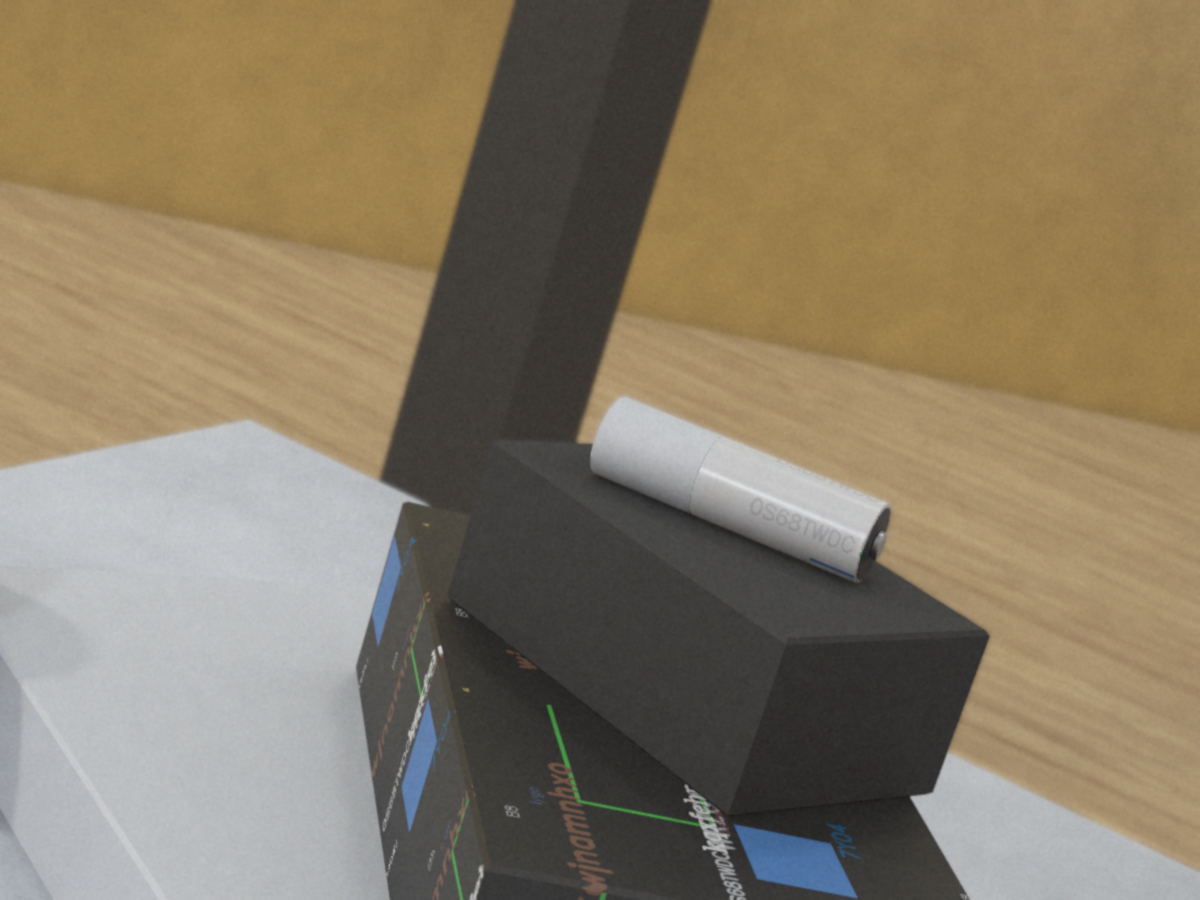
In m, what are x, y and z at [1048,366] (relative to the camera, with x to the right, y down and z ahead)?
(0.725, -0.135, 3.939)

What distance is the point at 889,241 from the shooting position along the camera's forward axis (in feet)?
12.387

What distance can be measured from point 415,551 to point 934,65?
3.337m

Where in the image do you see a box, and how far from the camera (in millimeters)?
(714, 639), 381 millimeters

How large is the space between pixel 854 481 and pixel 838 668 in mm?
2820

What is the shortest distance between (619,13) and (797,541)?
134.1 centimetres

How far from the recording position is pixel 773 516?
40.2 cm

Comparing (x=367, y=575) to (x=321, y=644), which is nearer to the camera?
(x=321, y=644)

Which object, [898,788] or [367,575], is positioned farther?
[367,575]

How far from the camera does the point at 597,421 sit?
3.098 metres

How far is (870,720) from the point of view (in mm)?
391

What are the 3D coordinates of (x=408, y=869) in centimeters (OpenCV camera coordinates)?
(-3.1, 6.7, 39.1)

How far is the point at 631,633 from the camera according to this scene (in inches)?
15.56

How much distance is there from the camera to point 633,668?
0.395 meters

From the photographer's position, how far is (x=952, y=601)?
9.269ft

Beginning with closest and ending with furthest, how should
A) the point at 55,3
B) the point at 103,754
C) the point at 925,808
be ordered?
the point at 103,754, the point at 925,808, the point at 55,3

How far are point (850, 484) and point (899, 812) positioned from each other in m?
2.779

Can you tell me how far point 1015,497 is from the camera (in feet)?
10.976
